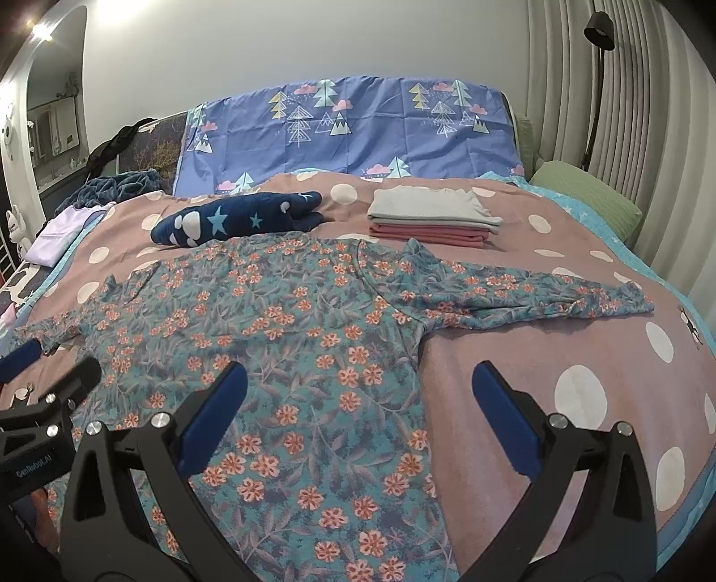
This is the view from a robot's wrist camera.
Q1. Where in the image do you see a green pillow, and how far from the camera (in centimetres)? It may not be in the frame, in which case answer "skip".
A1. (586, 193), 69.6 centimetres

Q2. hey which is further back, the spot at pixel (202, 276) or the spot at pixel (472, 495)
A2. the spot at pixel (202, 276)

